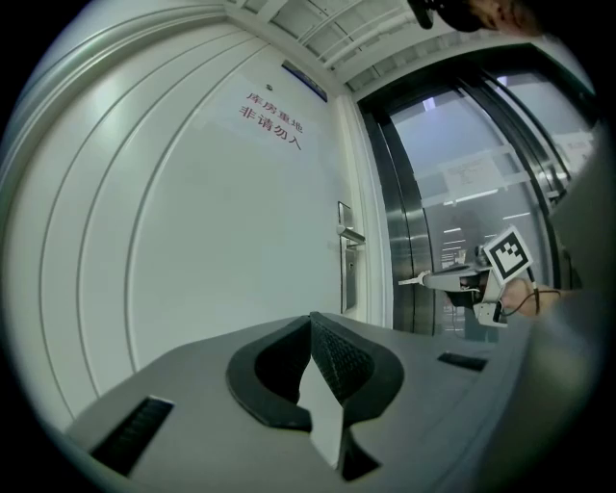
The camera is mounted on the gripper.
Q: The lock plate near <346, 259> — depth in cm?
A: approximately 41.4 cm
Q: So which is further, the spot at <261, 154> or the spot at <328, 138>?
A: the spot at <328, 138>
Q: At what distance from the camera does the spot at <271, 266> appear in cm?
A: approximately 25.8 cm
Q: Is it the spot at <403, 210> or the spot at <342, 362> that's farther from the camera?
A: the spot at <403, 210>
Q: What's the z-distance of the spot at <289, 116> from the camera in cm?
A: approximately 35.4 cm
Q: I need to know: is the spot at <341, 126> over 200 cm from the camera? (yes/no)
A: no
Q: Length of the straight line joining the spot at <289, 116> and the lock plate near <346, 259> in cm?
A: approximately 47.0 cm
